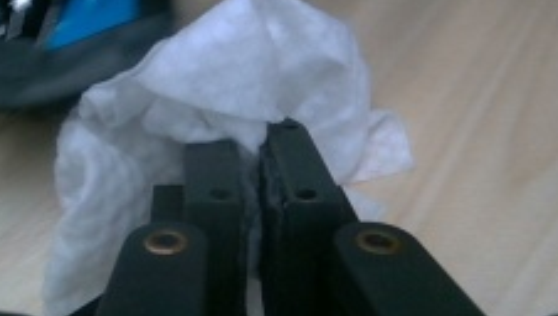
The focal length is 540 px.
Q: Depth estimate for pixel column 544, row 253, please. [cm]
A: The depth is 12.9 centimetres.
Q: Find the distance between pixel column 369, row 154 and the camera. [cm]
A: Around 11.8 centimetres.
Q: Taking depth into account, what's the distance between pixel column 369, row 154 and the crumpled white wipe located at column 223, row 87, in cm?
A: Around 5.1 centimetres, point to point.
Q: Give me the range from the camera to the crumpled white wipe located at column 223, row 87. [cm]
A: The crumpled white wipe located at column 223, row 87 sits about 7.5 centimetres away.
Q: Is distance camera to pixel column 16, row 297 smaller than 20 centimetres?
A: Yes.
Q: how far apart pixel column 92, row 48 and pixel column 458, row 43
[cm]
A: I'd say 9.6 centimetres.
